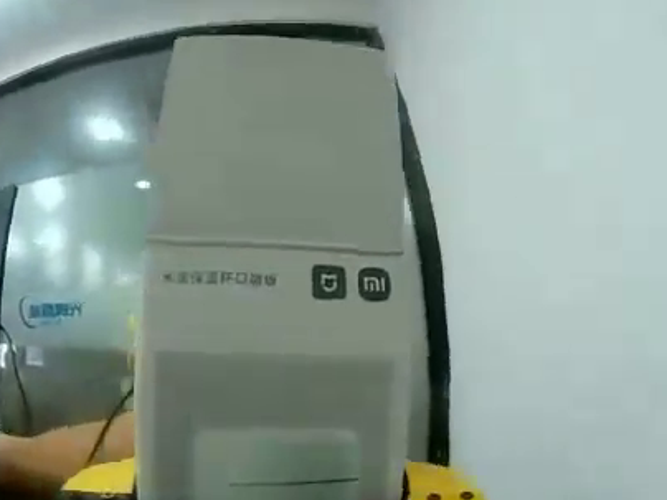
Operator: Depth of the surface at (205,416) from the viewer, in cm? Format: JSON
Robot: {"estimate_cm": 6.7}
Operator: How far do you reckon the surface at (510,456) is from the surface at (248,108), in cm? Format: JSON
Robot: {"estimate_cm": 78.5}
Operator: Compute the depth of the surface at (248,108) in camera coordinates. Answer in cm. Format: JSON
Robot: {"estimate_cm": 8.7}
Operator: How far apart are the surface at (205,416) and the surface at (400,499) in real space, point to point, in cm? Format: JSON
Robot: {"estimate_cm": 5.6}
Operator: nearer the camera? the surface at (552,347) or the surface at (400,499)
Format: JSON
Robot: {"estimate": "surface at (400,499)"}
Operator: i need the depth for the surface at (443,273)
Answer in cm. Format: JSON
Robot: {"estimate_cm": 93.4}
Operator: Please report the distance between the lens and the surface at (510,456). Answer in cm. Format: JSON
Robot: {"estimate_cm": 57.6}
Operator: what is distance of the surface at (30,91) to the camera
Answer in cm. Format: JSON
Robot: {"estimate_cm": 92.3}
